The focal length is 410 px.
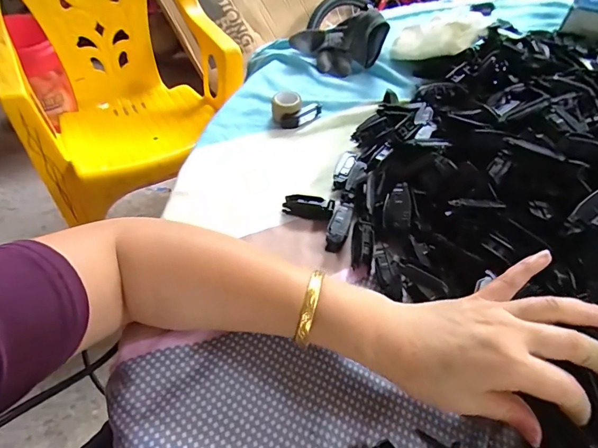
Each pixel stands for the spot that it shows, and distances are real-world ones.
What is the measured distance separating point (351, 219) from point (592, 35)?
571 millimetres

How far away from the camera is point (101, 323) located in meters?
0.295

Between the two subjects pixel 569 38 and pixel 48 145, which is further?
pixel 48 145

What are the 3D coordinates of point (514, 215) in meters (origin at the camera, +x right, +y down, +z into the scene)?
(0.177, -0.007, 0.336)

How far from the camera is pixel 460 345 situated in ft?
0.778

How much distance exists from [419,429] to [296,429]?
0.271 feet

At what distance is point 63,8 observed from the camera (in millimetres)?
1291

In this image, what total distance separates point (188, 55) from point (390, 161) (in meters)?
2.015

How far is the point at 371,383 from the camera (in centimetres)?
29.3

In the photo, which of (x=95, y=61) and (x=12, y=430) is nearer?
(x=12, y=430)

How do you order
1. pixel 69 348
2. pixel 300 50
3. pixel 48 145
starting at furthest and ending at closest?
pixel 48 145 > pixel 300 50 > pixel 69 348

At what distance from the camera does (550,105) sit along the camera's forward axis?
0.380 metres

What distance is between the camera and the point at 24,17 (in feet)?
4.744

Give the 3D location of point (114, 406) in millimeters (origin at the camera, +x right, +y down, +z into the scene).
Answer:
(-126, 125, 280)

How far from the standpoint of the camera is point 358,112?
1.644 ft

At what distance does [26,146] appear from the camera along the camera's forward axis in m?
0.983

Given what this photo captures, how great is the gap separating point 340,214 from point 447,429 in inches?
7.40

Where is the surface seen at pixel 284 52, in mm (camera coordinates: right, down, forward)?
(-21, -252, 602)

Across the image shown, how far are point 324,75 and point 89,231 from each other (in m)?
0.389

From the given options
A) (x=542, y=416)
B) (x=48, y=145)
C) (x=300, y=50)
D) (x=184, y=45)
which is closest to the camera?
(x=542, y=416)

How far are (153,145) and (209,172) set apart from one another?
1.003m

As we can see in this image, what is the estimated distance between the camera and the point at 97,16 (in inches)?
48.83

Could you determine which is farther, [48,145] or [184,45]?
[184,45]
